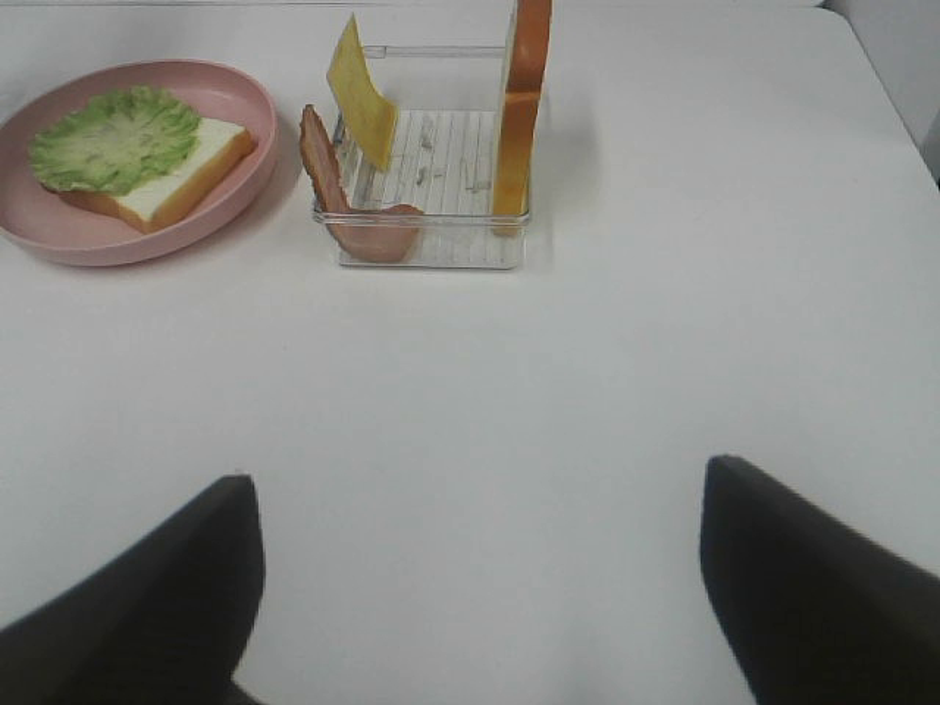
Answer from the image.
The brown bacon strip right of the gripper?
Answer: no
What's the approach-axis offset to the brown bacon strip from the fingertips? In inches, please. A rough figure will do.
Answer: around 14 in
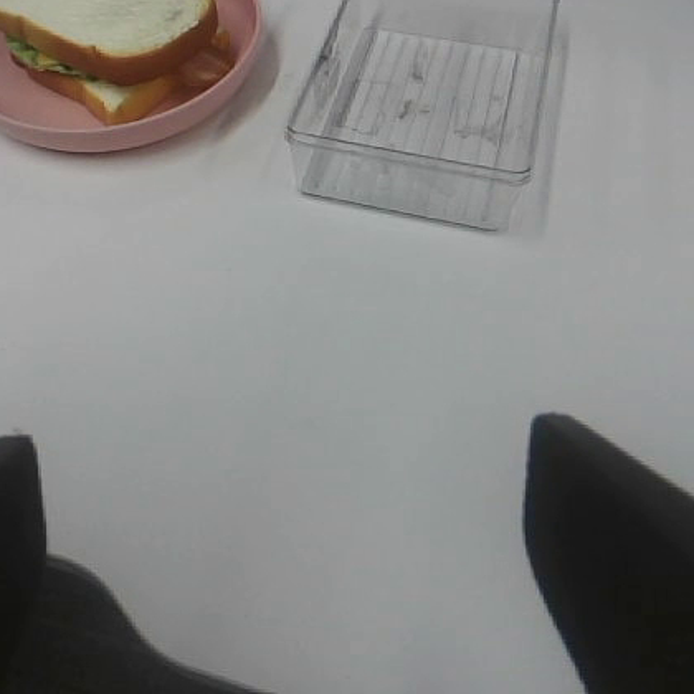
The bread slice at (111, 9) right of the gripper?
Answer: no
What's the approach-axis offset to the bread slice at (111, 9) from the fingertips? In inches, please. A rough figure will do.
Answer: around 17 in
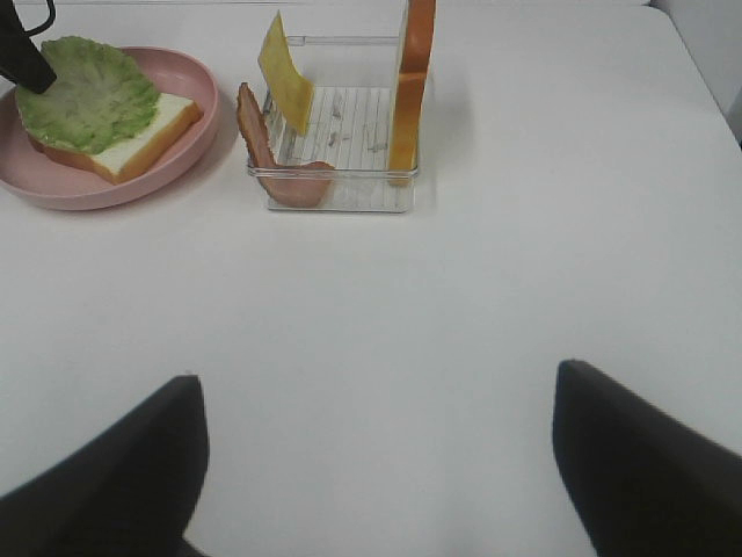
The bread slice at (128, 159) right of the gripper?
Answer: no
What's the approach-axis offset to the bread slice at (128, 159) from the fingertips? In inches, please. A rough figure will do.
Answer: around 15 in
